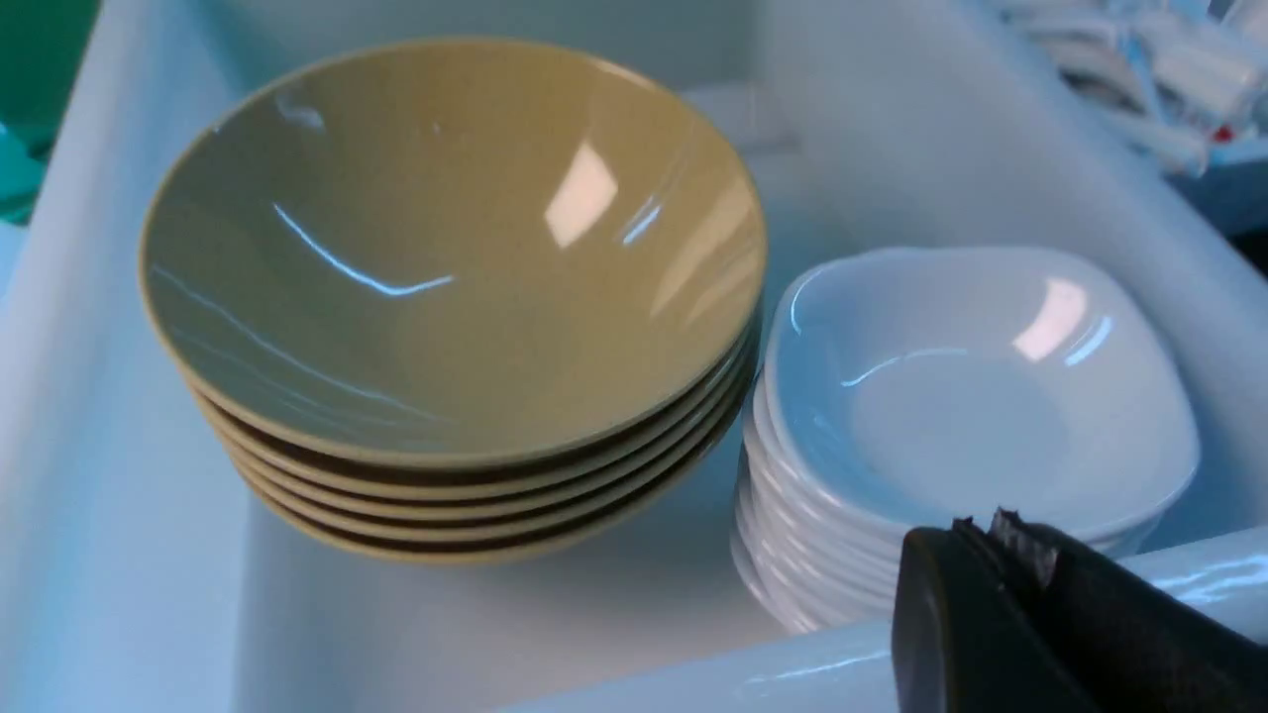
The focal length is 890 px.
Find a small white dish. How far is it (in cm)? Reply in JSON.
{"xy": [975, 392], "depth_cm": 31.9}
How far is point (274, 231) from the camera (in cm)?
35.1
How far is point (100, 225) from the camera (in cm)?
34.7
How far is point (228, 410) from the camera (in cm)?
27.6
